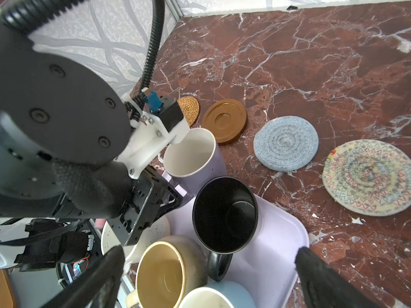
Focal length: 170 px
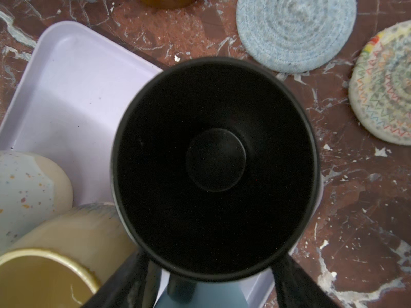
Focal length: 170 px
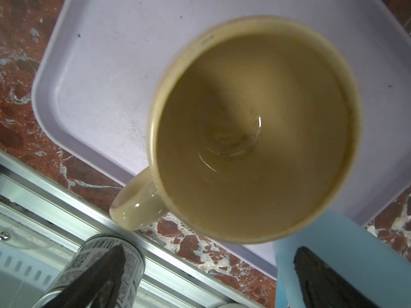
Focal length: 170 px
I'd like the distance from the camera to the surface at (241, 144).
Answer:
5.3 inches
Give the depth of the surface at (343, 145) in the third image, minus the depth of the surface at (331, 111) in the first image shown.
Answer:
-9.2 inches
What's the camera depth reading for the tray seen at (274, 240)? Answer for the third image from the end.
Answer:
10.6 inches
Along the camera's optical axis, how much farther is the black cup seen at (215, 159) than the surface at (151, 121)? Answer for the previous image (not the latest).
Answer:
3.0 inches
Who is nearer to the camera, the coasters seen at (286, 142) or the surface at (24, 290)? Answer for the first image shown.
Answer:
The coasters seen at (286, 142)
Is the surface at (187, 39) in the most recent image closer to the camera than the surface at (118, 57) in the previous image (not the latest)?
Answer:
Yes
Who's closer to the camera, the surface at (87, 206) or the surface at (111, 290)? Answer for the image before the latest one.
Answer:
The surface at (111, 290)
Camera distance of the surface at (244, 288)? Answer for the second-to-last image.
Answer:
6.8 inches
